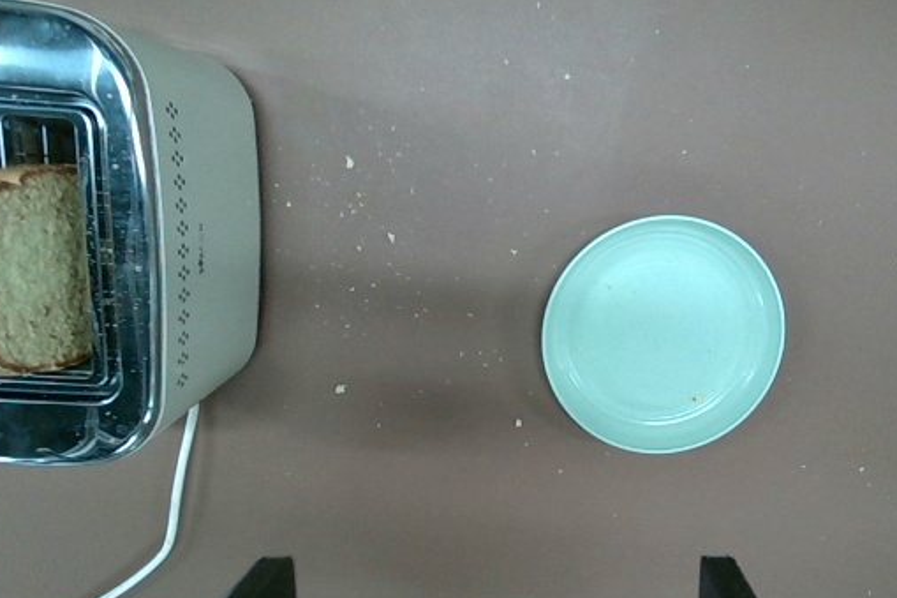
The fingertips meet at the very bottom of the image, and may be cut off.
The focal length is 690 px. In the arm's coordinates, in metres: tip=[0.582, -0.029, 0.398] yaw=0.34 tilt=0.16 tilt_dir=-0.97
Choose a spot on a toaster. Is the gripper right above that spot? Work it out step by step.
Toaster: pixel (152, 120)
Going straight down, the gripper lands at: (509, 272)
Gap right in the image ≈ -0.184 m
Gap up in the image ≈ 0.117 m
Image right, in the arm's axes = (cos(yaw), sin(yaw)) = (cos(0.34), sin(0.34)) = (0.943, 0.333)
Image up, in the arm's axes = (-sin(yaw), cos(yaw)) = (-0.333, 0.943)
Move = gap right × image right + gap up × image up = -0.184 × (0.943, 0.333) + 0.117 × (-0.333, 0.943) = (-0.212, 0.049) m
New position = tip + move = (0.582, -0.029) + (-0.212, 0.049) = (0.370, 0.020) m
Length of the move = √((-0.212)² + 0.049²) = 0.218 m
Lined up (within 0.02 m)? 0.218 ≥ 0.02, so no
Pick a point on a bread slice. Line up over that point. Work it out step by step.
Bread slice: pixel (30, 230)
Going straight down, the gripper lands at: (509, 272)
Gap right in the image ≈ -0.238 m
Gap up in the image ≈ 0.064 m
Image right, in the arm's axes = (cos(yaw), sin(yaw)) = (cos(0.34), sin(0.34)) = (0.943, 0.333)
Image up, in the arm's axes = (-sin(yaw), cos(yaw)) = (-0.333, 0.943)
Move = gap right × image right + gap up × image up = -0.238 × (0.943, 0.333) + 0.064 × (-0.333, 0.943) = (-0.246, -0.019) m
New position = tip + move = (0.582, -0.029) + (-0.246, -0.019) = (0.336, -0.048) m
Length of the move = √((-0.246)² + (-0.019)²) = 0.247 m
Lined up to begin with (within 0.02 m)? 0.247 ≥ 0.02, so no
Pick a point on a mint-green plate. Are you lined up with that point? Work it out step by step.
Mint-green plate: pixel (665, 314)
Going straight down, the gripper lands at: (509, 272)
Gap right in the image ≈ 0.127 m
Gap up in the image ≈ -0.037 m
Image right, in the arm's axes = (cos(yaw), sin(yaw)) = (cos(0.34), sin(0.34)) = (0.943, 0.333)
Image up, in the arm's axes = (-sin(yaw), cos(yaw)) = (-0.333, 0.943)
Move = gap right × image right + gap up × image up = 0.127 × (0.943, 0.333) + (-0.037) × (-0.333, 0.943) = (0.132, 0.007) m
New position = tip + move = (0.582, -0.029) + (0.132, 0.007) = (0.714, -0.022) m
Length of the move = √(0.132² + 0.007²) = 0.132 m
Lined up (within 0.02 m)? 0.132 ≥ 0.02, so no
